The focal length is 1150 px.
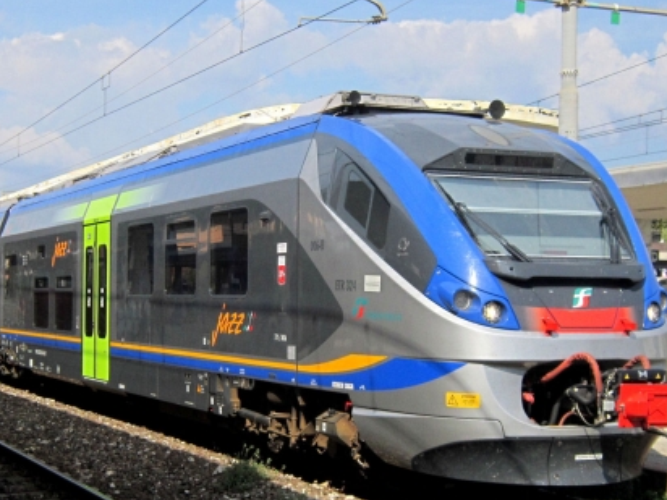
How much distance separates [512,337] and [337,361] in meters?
1.66

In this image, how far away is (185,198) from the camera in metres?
12.3

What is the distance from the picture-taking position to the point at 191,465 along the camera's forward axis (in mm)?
11396

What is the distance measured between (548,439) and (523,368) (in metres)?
0.54

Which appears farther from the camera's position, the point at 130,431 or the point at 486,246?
the point at 130,431

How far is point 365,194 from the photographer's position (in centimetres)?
916

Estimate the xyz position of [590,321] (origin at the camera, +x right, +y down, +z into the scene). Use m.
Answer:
(1.89, 0.53, 8.69)

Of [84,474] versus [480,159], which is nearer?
[480,159]

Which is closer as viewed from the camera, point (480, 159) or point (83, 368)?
point (480, 159)

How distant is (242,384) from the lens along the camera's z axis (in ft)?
36.0

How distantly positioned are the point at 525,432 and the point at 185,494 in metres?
3.32

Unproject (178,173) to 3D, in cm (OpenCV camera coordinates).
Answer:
(-173, -85, 1280)

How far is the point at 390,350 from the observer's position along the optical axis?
8.71m

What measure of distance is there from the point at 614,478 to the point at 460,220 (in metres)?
2.22

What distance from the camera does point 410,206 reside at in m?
8.65

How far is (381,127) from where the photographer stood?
9.41 metres

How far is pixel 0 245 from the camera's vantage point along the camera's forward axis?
66.1 ft

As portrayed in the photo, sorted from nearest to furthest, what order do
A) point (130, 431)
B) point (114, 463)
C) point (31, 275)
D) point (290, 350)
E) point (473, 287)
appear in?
point (473, 287), point (290, 350), point (114, 463), point (130, 431), point (31, 275)

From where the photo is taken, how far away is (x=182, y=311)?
12210 millimetres

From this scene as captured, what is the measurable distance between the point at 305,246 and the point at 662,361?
3001 mm

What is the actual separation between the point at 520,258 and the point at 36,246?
1108cm

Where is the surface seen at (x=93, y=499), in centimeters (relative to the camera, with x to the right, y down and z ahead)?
(-200, 208, 939)

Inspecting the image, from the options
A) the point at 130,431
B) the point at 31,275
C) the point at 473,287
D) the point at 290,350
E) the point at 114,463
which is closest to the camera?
the point at 473,287
